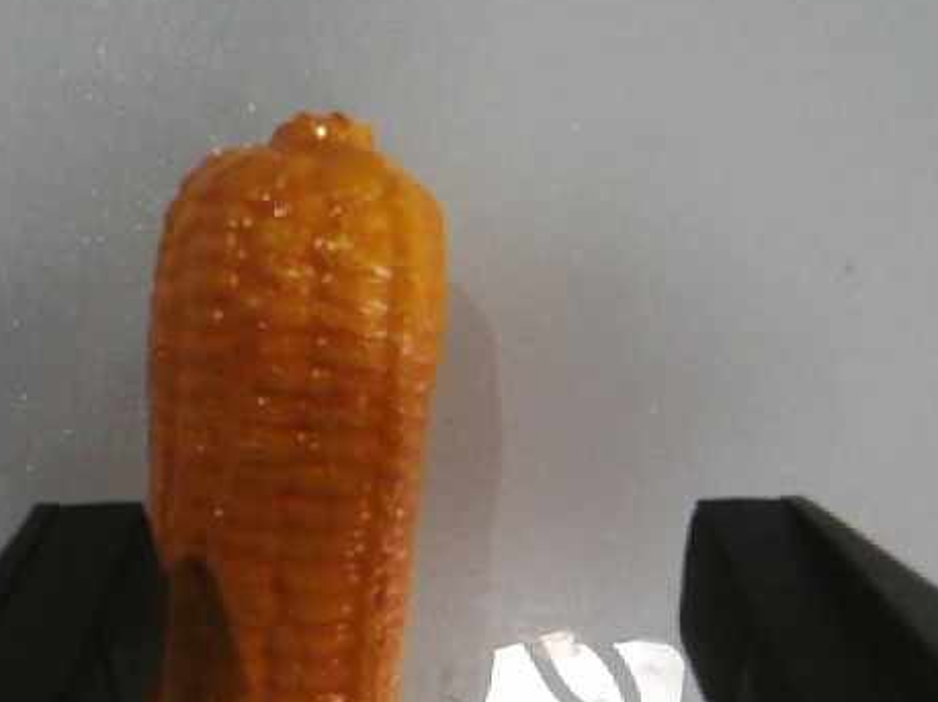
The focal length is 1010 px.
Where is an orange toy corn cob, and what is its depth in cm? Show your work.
Position in the image: (302, 254)
Opposite edges: (152, 465), (420, 474)
Size in the image = sqrt((420 - 152)^2 + (474 - 465)^2) = 268 px
True size ≈ 3.8 cm
Depth = focal length * true size / size in the image = 1010 * 3.8 / 268 = 14.3 cm
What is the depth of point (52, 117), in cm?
18.6
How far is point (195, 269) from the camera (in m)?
0.138
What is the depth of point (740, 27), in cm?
18.9
